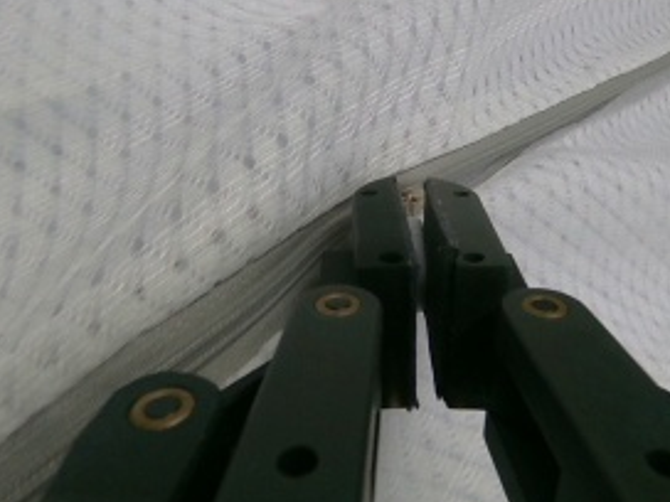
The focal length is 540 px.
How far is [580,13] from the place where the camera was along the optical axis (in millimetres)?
194

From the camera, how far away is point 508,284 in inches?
3.15

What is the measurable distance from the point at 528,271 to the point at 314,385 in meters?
0.100

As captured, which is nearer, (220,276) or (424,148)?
(220,276)

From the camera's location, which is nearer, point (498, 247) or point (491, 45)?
point (498, 247)

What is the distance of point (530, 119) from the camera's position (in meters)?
0.158

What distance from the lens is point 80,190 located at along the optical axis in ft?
0.350

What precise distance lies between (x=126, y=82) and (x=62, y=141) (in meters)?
0.019

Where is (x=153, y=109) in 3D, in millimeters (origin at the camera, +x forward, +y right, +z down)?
(117, -39, -30)

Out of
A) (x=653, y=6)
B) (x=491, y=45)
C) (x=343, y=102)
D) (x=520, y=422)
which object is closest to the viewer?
(x=520, y=422)

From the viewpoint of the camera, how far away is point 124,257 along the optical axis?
107mm

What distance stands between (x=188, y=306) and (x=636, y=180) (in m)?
0.140

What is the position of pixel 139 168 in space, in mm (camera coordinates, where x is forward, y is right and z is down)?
(113, -40, -17)

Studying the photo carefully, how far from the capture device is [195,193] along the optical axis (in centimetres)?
11.6

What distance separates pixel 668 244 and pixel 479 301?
0.395 feet

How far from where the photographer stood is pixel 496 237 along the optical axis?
86mm

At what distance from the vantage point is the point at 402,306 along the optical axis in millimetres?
86

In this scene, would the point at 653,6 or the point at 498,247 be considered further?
the point at 653,6

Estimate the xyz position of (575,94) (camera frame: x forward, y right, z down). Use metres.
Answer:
(0.165, 0.077, -0.050)

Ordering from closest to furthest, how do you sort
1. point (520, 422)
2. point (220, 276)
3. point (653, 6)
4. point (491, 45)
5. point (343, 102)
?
point (520, 422), point (220, 276), point (343, 102), point (491, 45), point (653, 6)

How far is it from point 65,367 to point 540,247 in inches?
4.68

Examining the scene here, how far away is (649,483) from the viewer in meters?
0.046

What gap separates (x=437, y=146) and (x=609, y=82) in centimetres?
7.8
